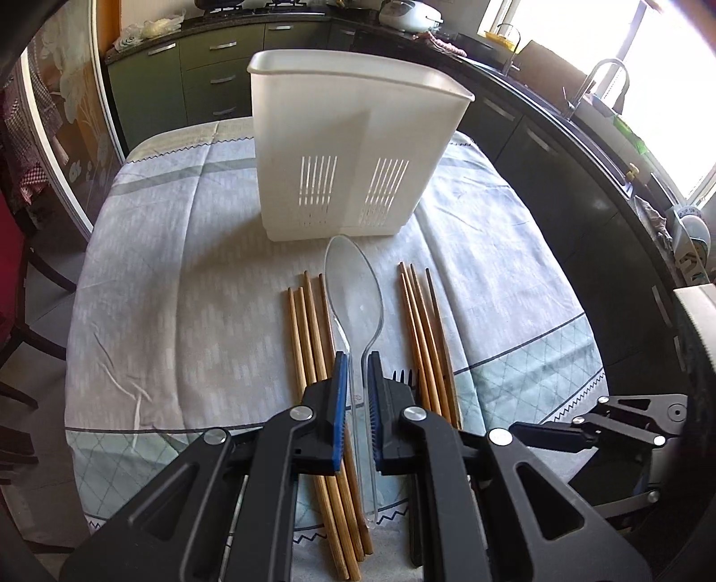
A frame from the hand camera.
(1) From the camera, how far is the point at (187,87)?
Solution: 969 mm
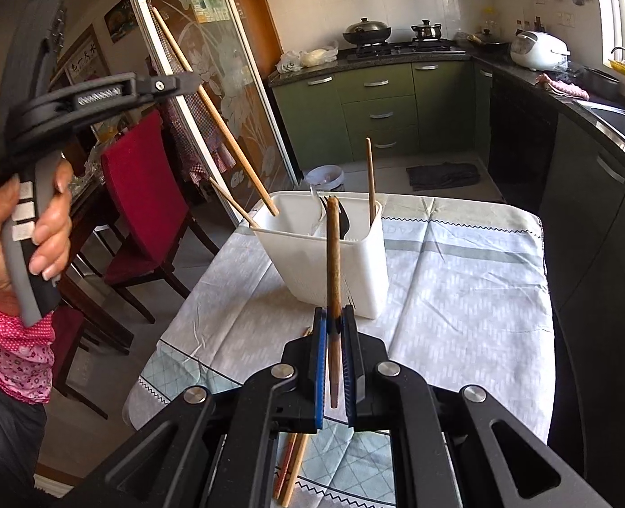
(2) From the camera, how far is the point at (455,111)?
Solution: 1440 mm
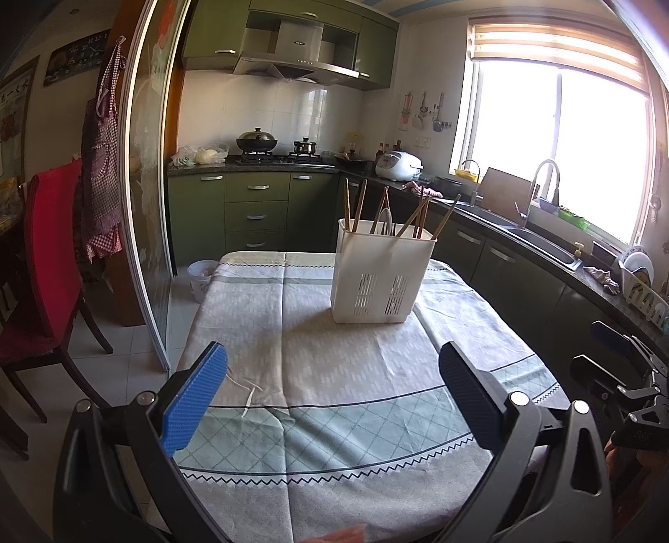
(3) From the camera, how far is the point at (510,223)?
Solution: 1161 mm
